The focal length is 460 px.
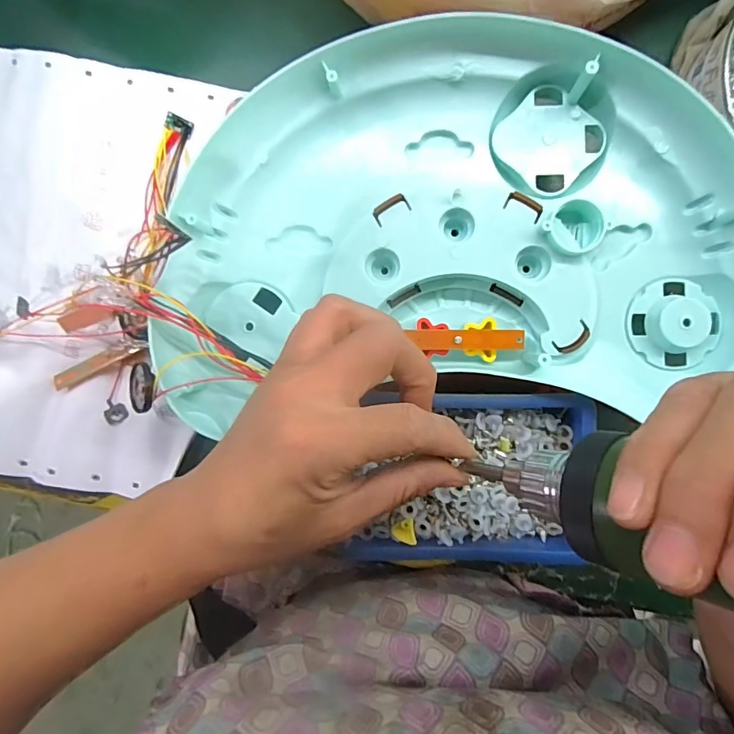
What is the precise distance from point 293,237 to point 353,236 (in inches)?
1.51

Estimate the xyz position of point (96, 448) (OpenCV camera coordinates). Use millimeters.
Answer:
(-181, 53, 326)

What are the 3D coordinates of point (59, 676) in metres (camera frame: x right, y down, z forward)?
(-0.128, 0.128, 0.207)

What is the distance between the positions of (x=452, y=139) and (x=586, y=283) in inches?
4.65

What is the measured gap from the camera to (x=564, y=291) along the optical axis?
259 millimetres

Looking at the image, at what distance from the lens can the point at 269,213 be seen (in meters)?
0.278

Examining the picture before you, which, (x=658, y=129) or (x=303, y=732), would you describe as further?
(x=658, y=129)

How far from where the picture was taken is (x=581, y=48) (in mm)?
232

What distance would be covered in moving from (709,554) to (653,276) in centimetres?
20.9

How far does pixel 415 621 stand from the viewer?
247 millimetres

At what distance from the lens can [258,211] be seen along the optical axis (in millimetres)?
277

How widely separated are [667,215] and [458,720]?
0.896ft

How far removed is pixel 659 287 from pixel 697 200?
52 mm

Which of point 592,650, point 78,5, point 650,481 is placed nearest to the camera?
point 650,481

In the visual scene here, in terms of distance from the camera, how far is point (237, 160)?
26.1cm

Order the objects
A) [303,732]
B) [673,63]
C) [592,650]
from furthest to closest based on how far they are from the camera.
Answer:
1. [673,63]
2. [592,650]
3. [303,732]

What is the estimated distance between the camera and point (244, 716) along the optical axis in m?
0.189

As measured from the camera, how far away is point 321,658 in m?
0.233

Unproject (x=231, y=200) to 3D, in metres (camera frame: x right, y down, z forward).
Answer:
(-0.079, -0.099, 0.271)

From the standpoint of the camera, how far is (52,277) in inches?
12.72

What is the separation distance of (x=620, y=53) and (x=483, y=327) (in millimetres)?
164

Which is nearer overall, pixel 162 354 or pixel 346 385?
pixel 346 385
